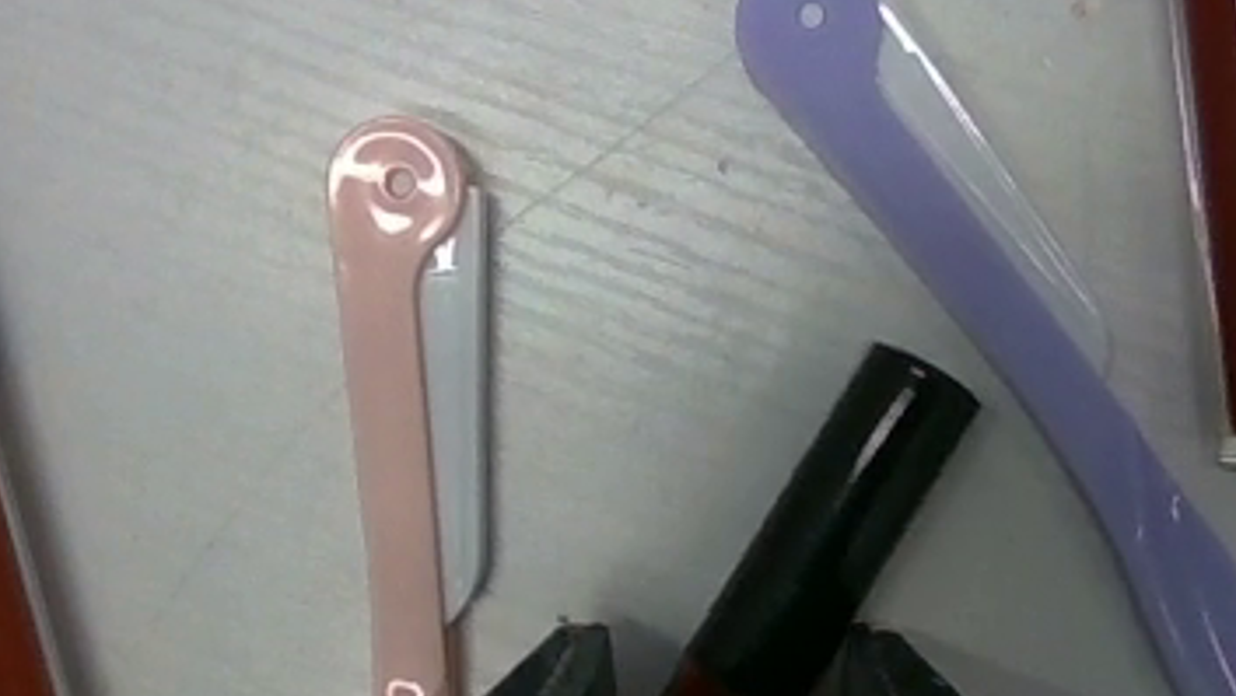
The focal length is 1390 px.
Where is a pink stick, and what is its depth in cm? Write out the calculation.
Location: (414, 421)
Edge pixels: (353, 446), (490, 435)
Size in the image = √((490 - 353)² + (446 - 435)²) = 137 px
Actual size ≈ 1.5 cm
Depth = focal length · actual size / size in the image = 1390 · 1.5 / 137 = 15.2 cm
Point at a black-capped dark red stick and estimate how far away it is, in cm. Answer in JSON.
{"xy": [803, 536], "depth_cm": 14.3}
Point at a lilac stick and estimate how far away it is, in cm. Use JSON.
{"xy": [1017, 351], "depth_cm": 14.6}
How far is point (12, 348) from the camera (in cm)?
15.4
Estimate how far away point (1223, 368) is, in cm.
14.3
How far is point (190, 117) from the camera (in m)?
0.15
